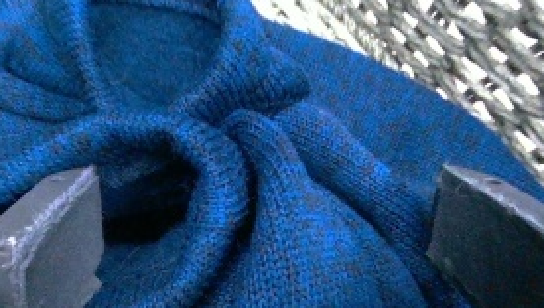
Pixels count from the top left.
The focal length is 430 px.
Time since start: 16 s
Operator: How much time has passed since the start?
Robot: 16 seconds have passed since the start.
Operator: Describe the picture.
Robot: Two dark gripper fingers are positioned over a crumpled blue knitted garment, with a pale woven surface behind it.
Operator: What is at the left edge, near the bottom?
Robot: It is a dark, worn-looking gripper finger.
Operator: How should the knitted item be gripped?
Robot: Pinch a raised fold gently and lift slowly so the knit doesn't snag or stretch.
Operator: Estimate the distance from the camera to the dark blue knitted garment at [205, 153]. Answer in a sentence.
Robot: The dark blue knitted garment at [205, 153] sits 83 mm from the camera.
